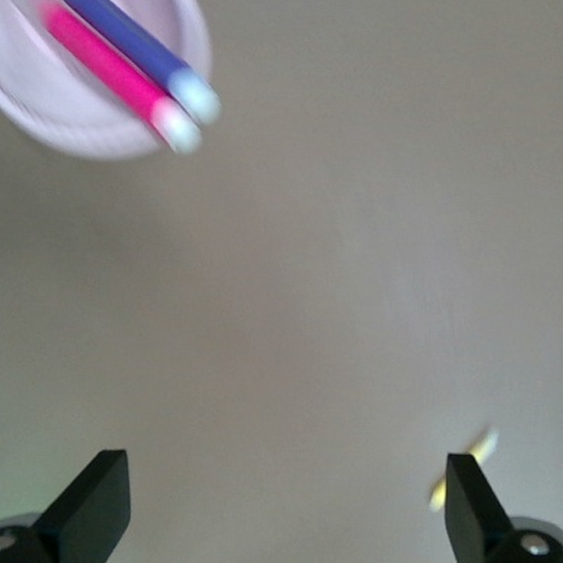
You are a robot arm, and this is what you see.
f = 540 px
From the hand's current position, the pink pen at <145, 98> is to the left.
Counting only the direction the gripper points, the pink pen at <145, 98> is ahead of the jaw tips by 6.5 centimetres.
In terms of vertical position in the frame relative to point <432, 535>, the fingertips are further up.
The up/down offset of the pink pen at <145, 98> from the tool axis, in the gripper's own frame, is 12.2 centimetres up.
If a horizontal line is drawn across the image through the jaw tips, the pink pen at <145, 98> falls above it.
